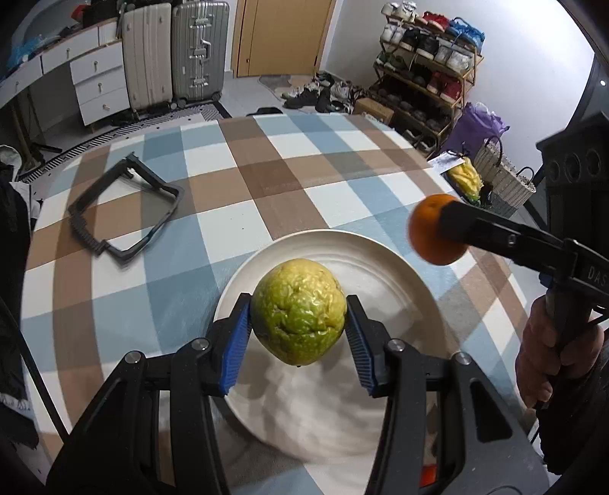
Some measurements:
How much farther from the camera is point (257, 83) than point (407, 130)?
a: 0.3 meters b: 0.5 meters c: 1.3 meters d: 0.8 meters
a

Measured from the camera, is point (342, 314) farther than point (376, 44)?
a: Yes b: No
b

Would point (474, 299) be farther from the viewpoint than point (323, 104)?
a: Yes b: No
b

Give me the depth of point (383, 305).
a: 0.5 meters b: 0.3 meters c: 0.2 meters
c

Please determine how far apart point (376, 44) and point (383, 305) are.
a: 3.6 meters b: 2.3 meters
b

